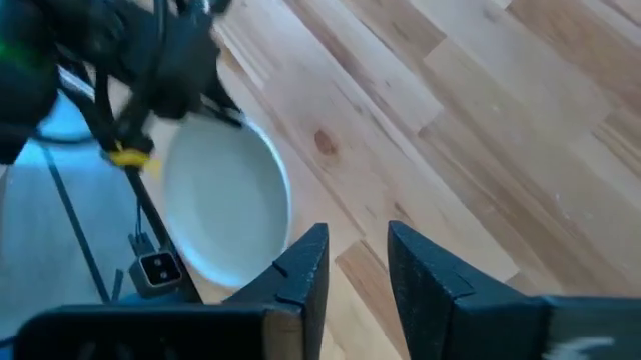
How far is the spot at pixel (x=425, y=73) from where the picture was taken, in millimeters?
304
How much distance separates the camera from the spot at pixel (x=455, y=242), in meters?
0.286
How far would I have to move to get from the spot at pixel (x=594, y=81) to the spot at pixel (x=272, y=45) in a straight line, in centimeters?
31.2
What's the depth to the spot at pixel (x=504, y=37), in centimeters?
27.6
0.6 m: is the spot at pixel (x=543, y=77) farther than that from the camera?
no
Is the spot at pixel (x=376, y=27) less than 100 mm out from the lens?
no
